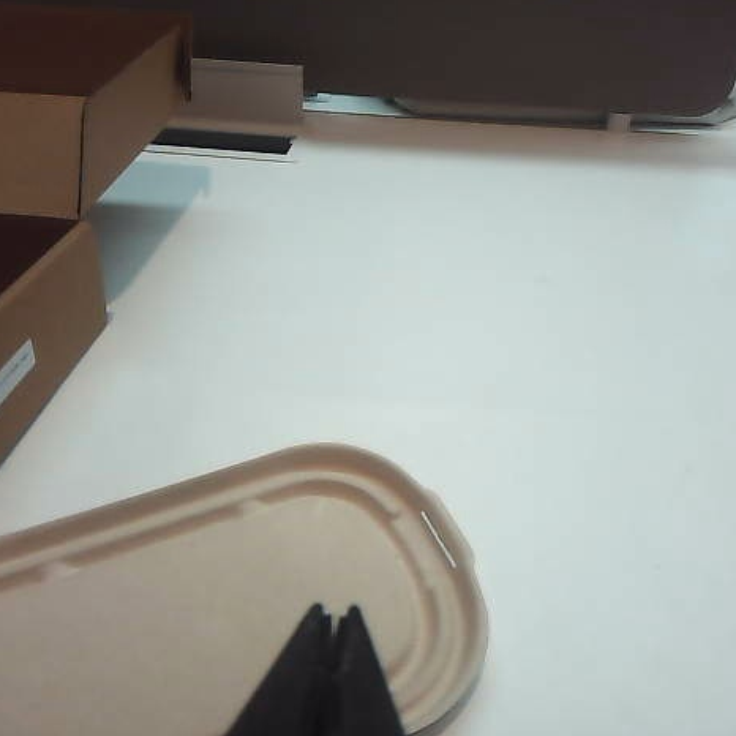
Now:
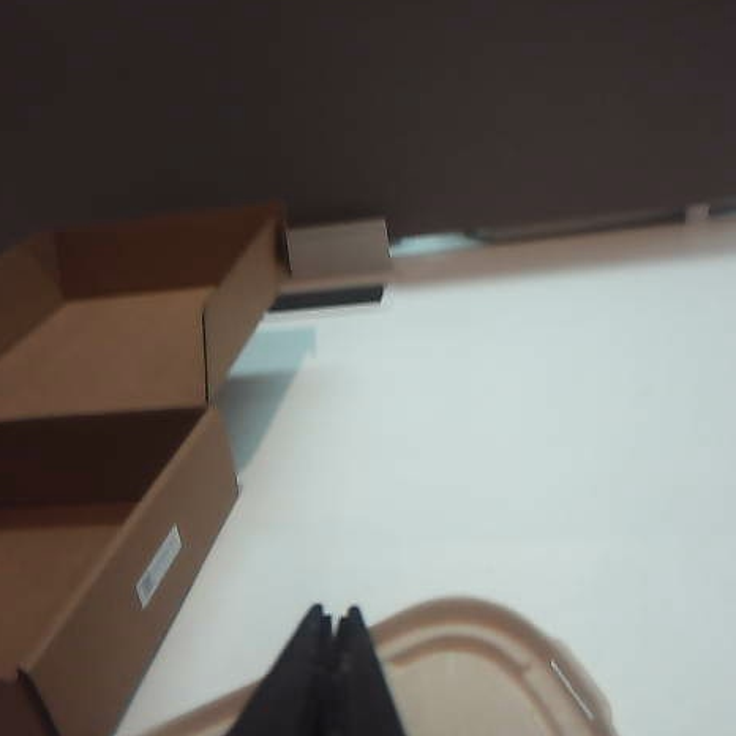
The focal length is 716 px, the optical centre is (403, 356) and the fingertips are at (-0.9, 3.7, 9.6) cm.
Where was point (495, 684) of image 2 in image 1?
[362, 528]
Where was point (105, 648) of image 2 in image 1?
out of view
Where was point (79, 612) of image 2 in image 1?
out of view
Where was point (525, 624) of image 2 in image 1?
[401, 476]
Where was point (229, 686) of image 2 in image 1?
[76, 509]
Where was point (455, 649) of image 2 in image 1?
[326, 493]
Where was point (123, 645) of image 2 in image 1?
out of view
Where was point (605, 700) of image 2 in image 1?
[470, 551]
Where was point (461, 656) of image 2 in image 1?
[331, 500]
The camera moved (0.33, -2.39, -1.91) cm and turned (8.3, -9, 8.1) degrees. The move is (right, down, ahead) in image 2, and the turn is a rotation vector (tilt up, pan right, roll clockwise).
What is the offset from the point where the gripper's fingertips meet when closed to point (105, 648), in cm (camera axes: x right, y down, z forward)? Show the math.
Same point in image 1: out of view, so can't triangulate
Depth by eye ≈ 29.4 cm
Right of the camera = (x − centre x) × depth ÷ focal length = (105 − 403) × 29.4 ÷ 716 = -12.2 cm
Down from the camera = (y − centre y) × depth ÷ focal length = (648 − 356) × 29.4 ÷ 716 = 12.0 cm
From the fingertips = (right, down, depth) − fingertips = (-12.2, 12.0, 29.4) − (-0.9, 3.7, 9.6) = (-11.3, 8.3, 19.8) cm
Between the fingers? no
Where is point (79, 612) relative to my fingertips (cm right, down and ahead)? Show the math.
Same point in image 1: out of view, so can't triangulate
Depth by eye ≈ 28.0 cm
Right of the camera = (x − centre x) × depth ÷ focal length = (79 − 403) × 28.0 ÷ 716 = -12.7 cm
Down from the camera = (y − centre y) × depth ÷ focal length = (612 − 356) × 28.0 ÷ 716 = 10.0 cm
From the fingertips = (right, down, depth) − fingertips = (-12.7, 10.0, 28.0) − (-0.9, 3.7, 9.6) = (-11.8, 6.3, 18.4) cm
Between the fingers? no
